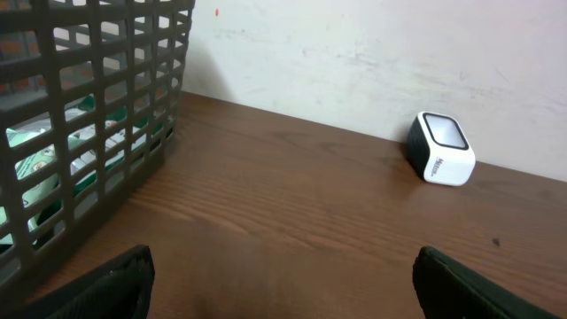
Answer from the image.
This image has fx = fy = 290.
Work out how much the end effector should move sideways and vertically to point at the grey basket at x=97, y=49. (in metres) Return JSON. Use signs: + is right and up. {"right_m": -0.129, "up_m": 0.055}
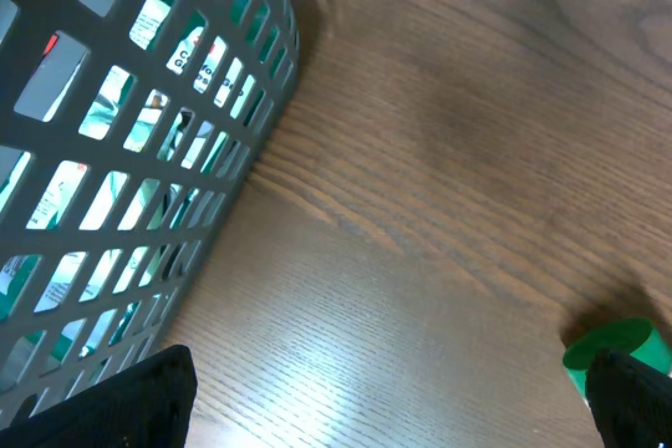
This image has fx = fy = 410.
Work out how much the end effector should move sideways and vertically to point at the grey basket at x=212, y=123. (in metres) Return JSON. Count right and up as positive. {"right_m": -0.102, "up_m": 0.024}
